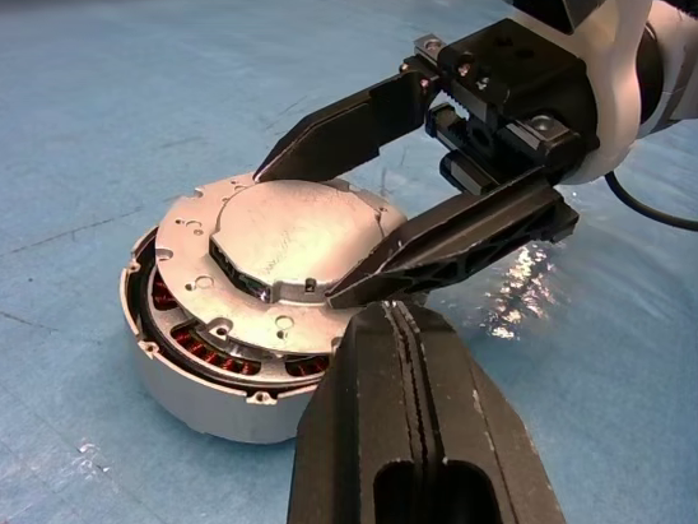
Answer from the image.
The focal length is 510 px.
What depth does the camera see the spot at (108, 156) at? Use inches.
Answer:
11 inches
Find the distance between the motor housing at (200, 395) and the camera. Use inches.
Answer:
5 inches
Estimate the distance between the camera and the spot at (119, 188). Use inches.
Answer:
10 inches
If you measured straight from the spot at (119, 188) to the motor housing at (200, 395) with a ruler, what would you get? Use inches.
Answer:
6 inches
How far is it from the spot at (419, 474) over to the spot at (66, 344)? Use inches.
Answer:
6 inches
Which is the far one, the spot at (52, 282) or the spot at (419, 474)?
Answer:
the spot at (52, 282)
What's the depth of the spot at (147, 247) in this frame? Use inches.
Answer:
7 inches
